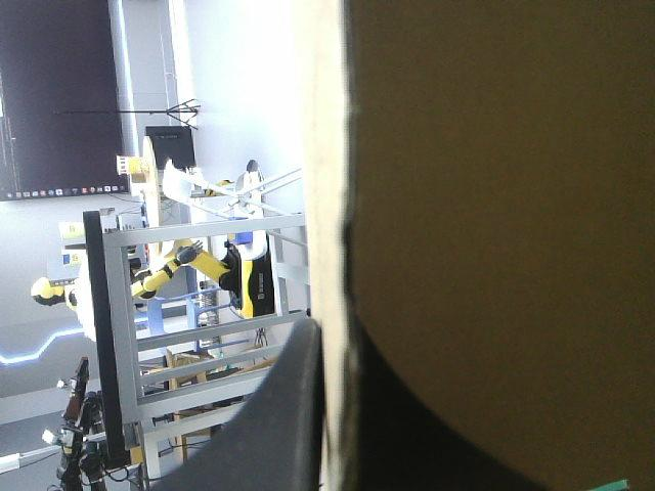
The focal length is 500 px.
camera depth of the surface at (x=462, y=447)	6.7 centimetres
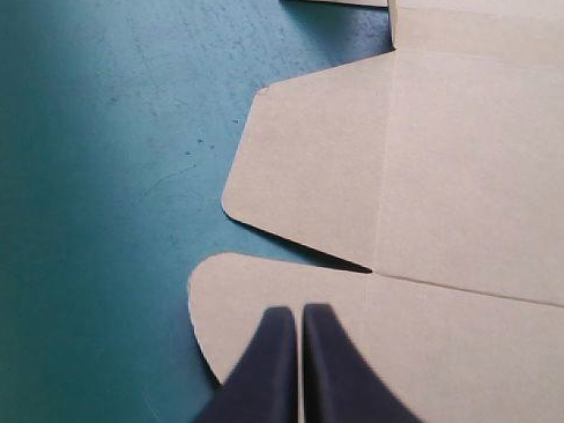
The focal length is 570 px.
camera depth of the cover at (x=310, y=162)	37.3 centimetres
